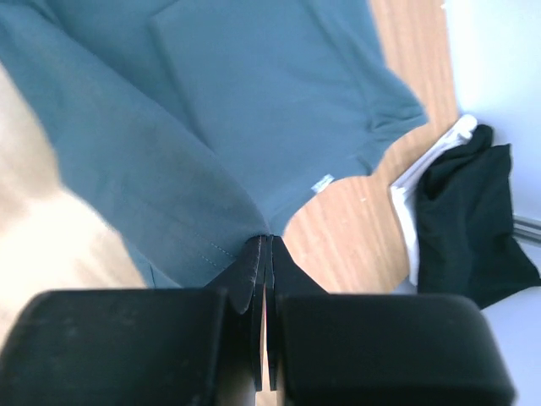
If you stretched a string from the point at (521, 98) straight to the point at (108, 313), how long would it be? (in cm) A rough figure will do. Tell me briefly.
Approximately 55 cm.
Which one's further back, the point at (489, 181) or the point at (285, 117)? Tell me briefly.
The point at (489, 181) is more distant.
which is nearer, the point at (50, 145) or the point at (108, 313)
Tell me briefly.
That would be the point at (108, 313).
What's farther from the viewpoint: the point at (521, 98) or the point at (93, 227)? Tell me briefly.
The point at (521, 98) is more distant.
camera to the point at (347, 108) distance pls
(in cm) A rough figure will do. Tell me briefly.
I'd estimate 36 cm.
